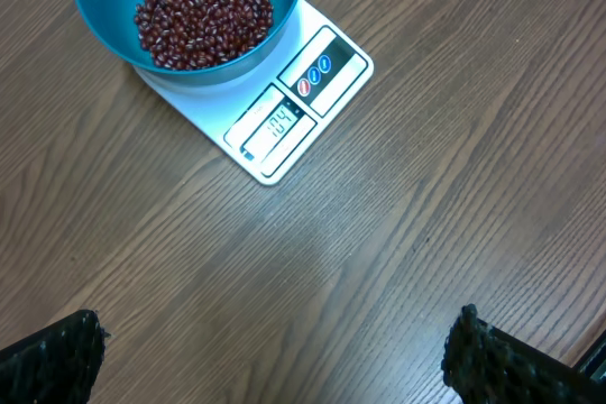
> How big is the sideways gap from the hand to the blue bowl located at x=108, y=24, and which way? Report lengths in millimetres.
left 130
> How far should the hand move laterally to line up with the white scale located at x=263, y=113? Report lengths in millimetres.
left 16
> Is the blue bowl located at x=108, y=24 still farther away than 110 millimetres along the line the tool tip is pointing?
Yes
> Does the TCP fall short of the white scale located at x=263, y=113 after 140 millimetres along its heading?
Yes
